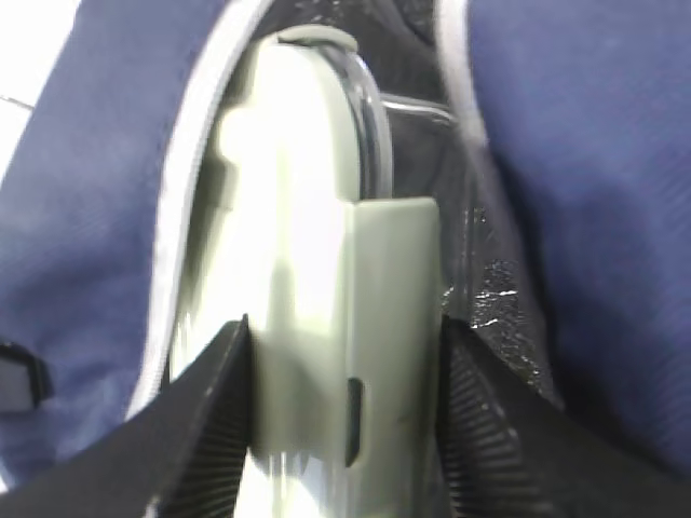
Looking at the spot at pixel <215, 310> and the spot at pixel <450, 370>, the one further back is the spot at pixel <215, 310>.
A string stretched from the spot at pixel <215, 310> to the spot at pixel <261, 373> would measure 3.4 cm.
In this image, the depth of the spot at pixel <261, 373> is roughly 10.6 cm.
In the real scene, the spot at pixel <310, 496> and the spot at pixel <203, 353> are separated by 3.4 cm, point to point.
The spot at pixel <333, 189> is at a depth of 9.1 cm.
The spot at pixel <203, 353> appears at a camera distance of 9.8 cm.
